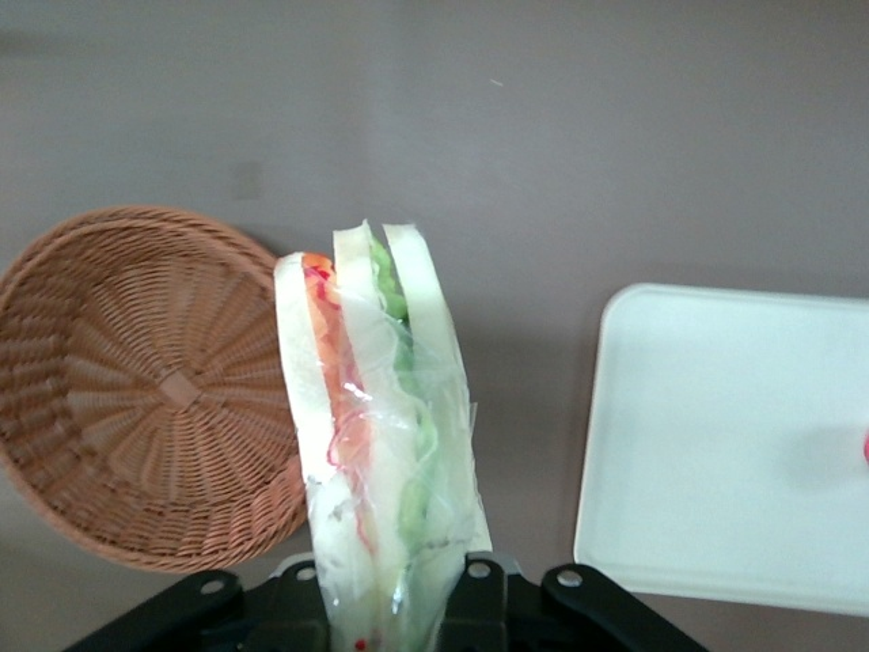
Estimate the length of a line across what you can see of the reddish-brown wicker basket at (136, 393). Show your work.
Physical size: about 28.7 cm
Opposite edges: (120, 208), (163, 571)
Size in pixels = sqrt((163 - 120)^2 + (571 - 208)^2) = 366 px
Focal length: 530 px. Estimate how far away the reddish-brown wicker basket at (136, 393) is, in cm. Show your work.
Distance from the camera = focal length * physical size / size in pixels = 530 * 28.7 / 366 = 41.6 cm
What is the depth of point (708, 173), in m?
0.410
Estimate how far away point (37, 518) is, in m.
0.491
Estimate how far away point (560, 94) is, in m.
0.407
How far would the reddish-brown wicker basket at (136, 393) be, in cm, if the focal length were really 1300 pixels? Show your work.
Distance from the camera = focal length * physical size / size in pixels = 1300 * 28.7 / 366 = 101.9 cm
